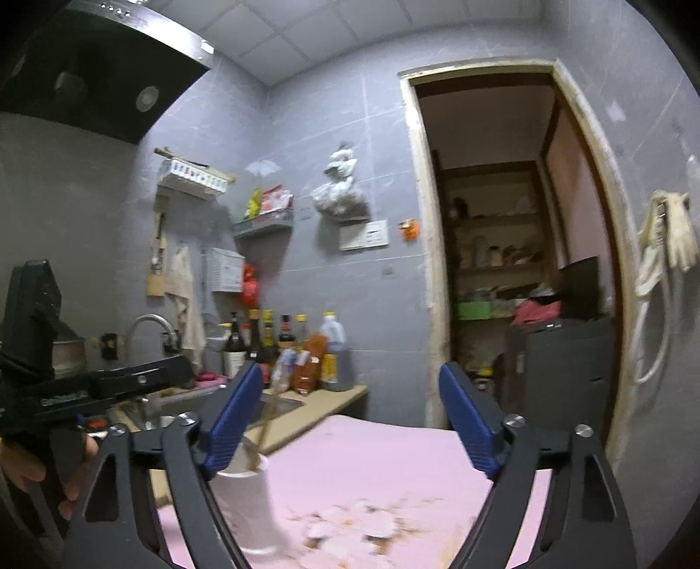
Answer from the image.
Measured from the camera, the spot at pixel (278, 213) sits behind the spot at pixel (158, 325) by 21.9cm.
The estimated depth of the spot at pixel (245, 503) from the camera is 16.6cm.
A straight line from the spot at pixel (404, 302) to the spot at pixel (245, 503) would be 72.0cm long.
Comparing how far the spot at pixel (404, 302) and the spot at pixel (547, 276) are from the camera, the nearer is the spot at pixel (404, 302).
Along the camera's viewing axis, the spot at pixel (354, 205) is 83.3cm out.
